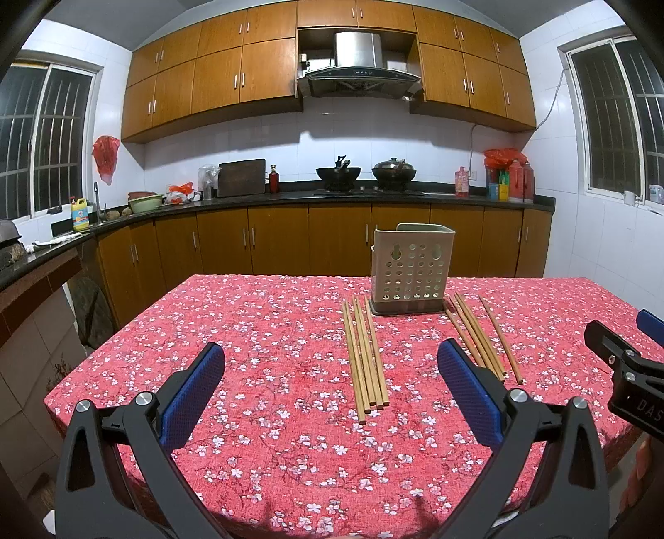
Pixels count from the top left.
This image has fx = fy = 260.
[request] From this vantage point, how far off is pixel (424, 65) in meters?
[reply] 1.33 m
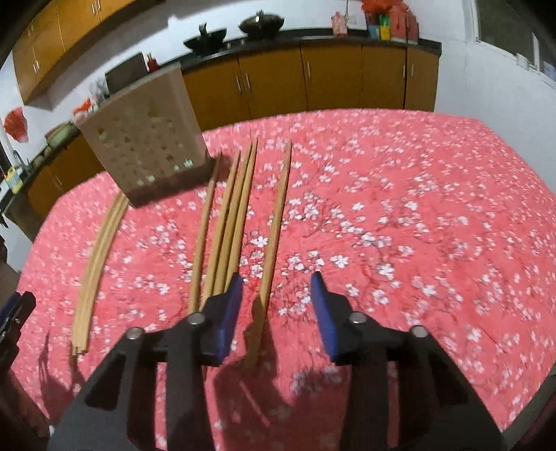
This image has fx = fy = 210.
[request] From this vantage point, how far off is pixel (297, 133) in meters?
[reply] 0.29 m
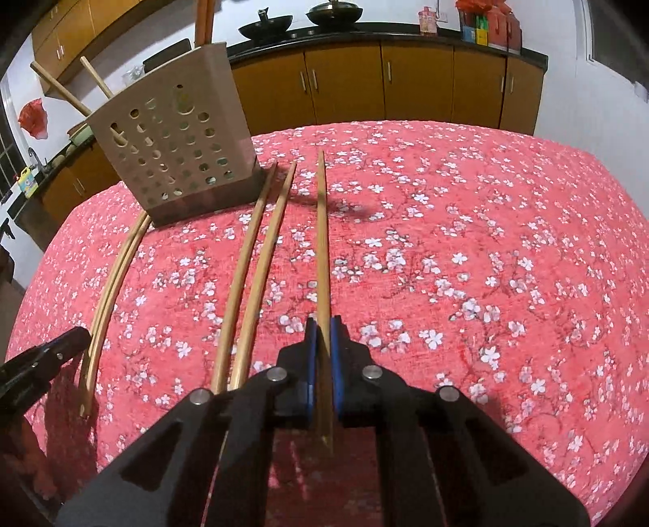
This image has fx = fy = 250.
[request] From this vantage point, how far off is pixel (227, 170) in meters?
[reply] 0.19 m
